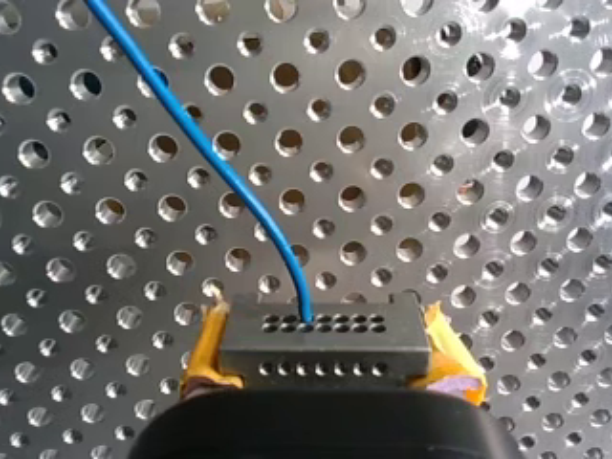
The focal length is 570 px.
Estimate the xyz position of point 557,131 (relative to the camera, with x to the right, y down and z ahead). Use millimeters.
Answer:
(82, -32, 189)

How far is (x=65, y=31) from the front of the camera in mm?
171

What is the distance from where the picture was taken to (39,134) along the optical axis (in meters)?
0.18

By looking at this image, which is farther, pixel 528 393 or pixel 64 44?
pixel 528 393

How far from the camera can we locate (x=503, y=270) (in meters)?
0.21

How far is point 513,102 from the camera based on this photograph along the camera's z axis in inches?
7.35

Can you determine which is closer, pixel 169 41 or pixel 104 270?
pixel 169 41

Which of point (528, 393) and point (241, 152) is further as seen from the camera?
point (528, 393)

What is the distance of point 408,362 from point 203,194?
103 mm

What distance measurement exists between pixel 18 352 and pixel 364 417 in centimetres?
17.4

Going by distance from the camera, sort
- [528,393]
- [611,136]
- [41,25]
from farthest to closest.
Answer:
1. [528,393]
2. [611,136]
3. [41,25]

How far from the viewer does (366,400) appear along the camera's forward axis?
0.08 m

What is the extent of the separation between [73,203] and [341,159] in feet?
0.29

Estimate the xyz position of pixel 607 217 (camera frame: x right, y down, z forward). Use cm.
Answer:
(10.5, -0.4, 20.2)

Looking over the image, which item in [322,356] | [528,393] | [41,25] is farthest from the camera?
[528,393]

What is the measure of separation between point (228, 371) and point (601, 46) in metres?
0.15

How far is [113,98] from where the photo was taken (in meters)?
0.18

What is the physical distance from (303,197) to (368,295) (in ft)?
0.14

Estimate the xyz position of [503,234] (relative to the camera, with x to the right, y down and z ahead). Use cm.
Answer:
(6.9, 0.2, 20.1)

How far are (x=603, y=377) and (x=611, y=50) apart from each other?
0.417 ft

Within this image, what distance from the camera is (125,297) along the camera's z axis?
0.20 metres

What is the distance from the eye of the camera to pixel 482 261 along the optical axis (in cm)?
20.5

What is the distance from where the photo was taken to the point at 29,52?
17.3cm
